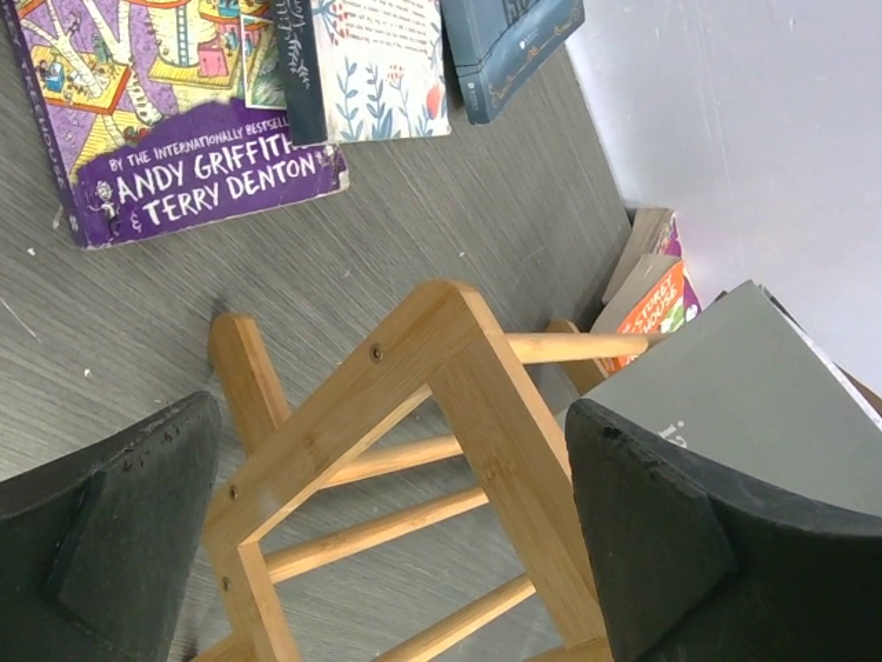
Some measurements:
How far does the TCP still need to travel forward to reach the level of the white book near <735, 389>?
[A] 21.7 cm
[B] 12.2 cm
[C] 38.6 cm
[B] 12.2 cm
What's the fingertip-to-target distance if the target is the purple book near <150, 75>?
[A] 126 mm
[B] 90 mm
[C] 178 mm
[C] 178 mm
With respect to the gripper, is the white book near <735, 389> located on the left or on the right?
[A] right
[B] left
[A] right
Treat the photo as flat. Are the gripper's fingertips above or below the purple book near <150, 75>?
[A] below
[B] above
[A] below
